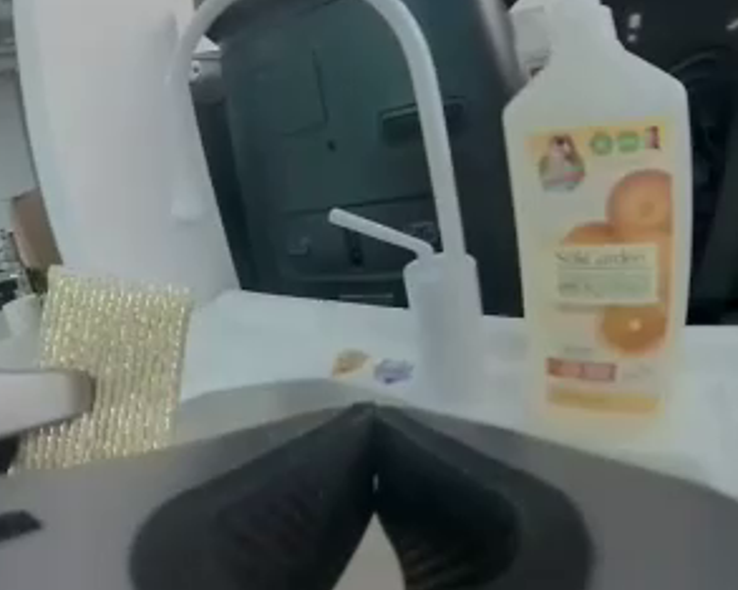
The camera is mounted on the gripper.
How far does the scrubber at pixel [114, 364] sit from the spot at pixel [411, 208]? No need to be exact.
0.43 meters.
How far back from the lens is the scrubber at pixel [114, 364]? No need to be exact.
0.20 meters.
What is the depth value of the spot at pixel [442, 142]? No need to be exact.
0.23 meters.
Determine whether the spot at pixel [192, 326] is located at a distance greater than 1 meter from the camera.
No.
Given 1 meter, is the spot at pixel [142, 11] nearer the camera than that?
Yes.
